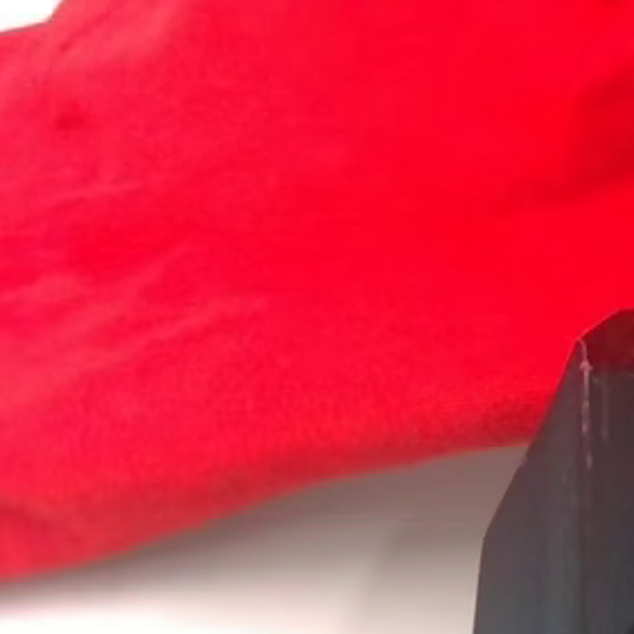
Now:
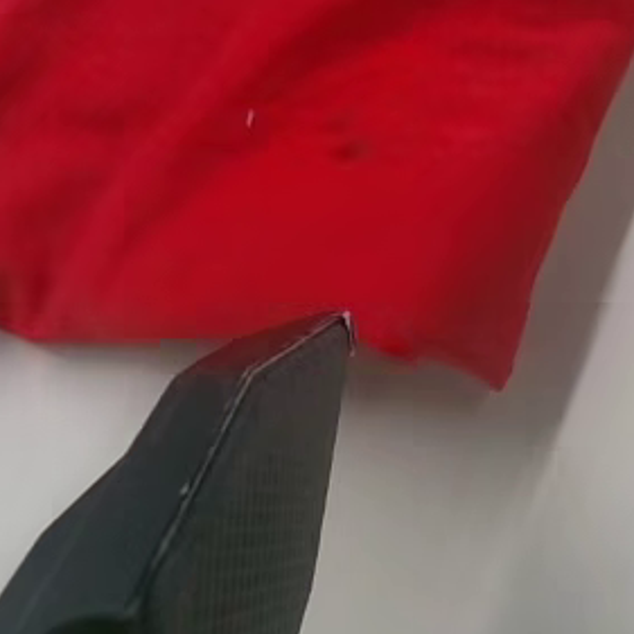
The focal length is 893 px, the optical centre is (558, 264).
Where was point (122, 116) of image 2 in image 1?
out of view
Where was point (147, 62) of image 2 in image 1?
out of view
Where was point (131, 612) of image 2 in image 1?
on the gripper
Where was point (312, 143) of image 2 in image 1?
out of view
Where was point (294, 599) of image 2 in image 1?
on the gripper
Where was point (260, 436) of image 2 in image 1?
on the gripper
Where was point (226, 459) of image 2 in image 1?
on the gripper
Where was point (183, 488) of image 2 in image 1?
on the gripper
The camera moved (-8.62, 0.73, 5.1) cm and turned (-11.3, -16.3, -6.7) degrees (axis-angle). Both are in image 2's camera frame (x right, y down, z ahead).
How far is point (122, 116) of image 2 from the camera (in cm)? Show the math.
Match in image 1: out of view, so can't triangulate
Depth by eye ≈ 17.3 cm
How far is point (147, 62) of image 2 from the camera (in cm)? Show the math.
Match in image 1: out of view, so can't triangulate
Depth by eye ≈ 17.2 cm
